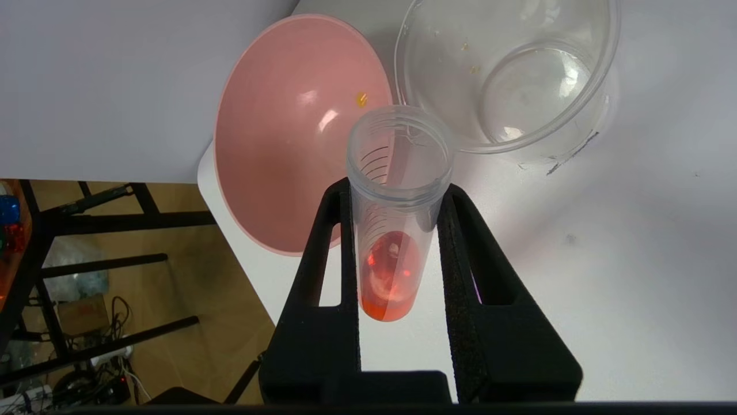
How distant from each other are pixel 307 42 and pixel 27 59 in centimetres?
18.3

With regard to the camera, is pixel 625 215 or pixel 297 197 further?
pixel 297 197

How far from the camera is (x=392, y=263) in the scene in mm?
129

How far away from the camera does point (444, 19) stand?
0.546ft

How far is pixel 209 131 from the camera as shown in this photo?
38.1cm

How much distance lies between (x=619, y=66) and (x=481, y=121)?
0.079 m

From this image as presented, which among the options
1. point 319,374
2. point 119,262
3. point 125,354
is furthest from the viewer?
point 125,354

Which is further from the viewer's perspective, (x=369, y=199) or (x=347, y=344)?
(x=369, y=199)

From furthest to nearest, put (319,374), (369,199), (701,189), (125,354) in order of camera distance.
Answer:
1. (125,354)
2. (701,189)
3. (369,199)
4. (319,374)

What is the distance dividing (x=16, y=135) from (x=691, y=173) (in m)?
0.435

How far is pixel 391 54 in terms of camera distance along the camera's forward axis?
0.276m

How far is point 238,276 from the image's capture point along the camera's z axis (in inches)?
59.57

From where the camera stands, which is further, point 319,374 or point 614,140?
point 614,140

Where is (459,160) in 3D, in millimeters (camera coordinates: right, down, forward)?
(64, -30, 253)

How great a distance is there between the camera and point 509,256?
237 mm

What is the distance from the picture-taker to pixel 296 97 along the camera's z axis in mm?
288

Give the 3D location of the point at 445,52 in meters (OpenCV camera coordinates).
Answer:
(0.040, -0.076, 0.186)

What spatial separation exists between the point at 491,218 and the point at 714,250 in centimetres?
11.0

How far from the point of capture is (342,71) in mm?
266

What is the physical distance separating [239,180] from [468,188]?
16.6 cm

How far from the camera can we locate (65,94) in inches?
10.68

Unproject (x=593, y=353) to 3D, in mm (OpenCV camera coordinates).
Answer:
(133, 86, 213)

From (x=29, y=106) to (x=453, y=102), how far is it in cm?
29.7
